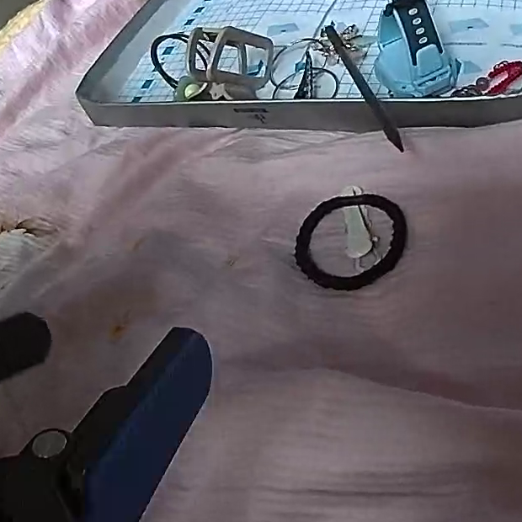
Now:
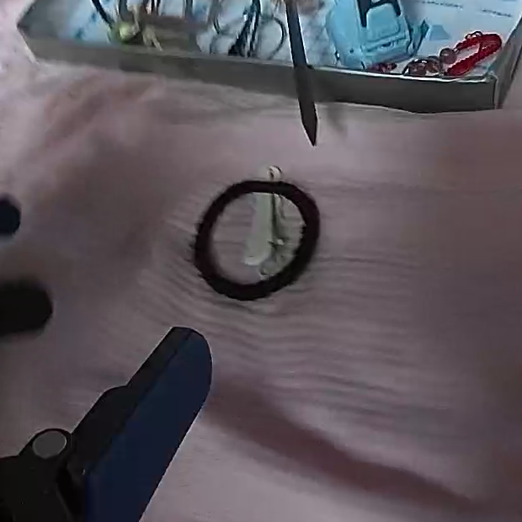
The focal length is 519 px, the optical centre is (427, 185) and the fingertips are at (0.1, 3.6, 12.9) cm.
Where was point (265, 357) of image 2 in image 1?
[375, 330]
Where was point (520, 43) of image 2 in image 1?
out of view
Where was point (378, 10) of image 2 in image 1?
[425, 50]
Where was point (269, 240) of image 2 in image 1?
[365, 240]
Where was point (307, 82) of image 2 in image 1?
[381, 110]
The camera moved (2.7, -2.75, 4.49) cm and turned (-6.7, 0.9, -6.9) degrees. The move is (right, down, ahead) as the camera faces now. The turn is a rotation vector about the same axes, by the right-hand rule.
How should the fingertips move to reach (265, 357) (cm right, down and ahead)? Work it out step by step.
In image 1: (375, 330)
Lens distortion: too large to triangulate
Estimated depth: about 16.5 cm
Right of the camera: about -5.5 cm
Down from the camera: about 5.9 cm
Offset = (right, down, depth) - fingertips = (-5.5, 5.9, 16.5) - (0.1, 3.6, 12.9) = (-5.6, 2.3, 3.6) cm
Between the fingers? no
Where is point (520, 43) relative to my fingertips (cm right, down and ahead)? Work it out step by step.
In image 1: out of view, so can't triangulate
Estimated depth: about 22.5 cm
Right of the camera: about 4.2 cm
Down from the camera: about -6.4 cm
Offset = (right, down, depth) - fingertips = (4.2, -6.4, 22.5) - (0.1, 3.6, 12.9) = (4.1, -10.0, 9.6) cm
Between the fingers? no
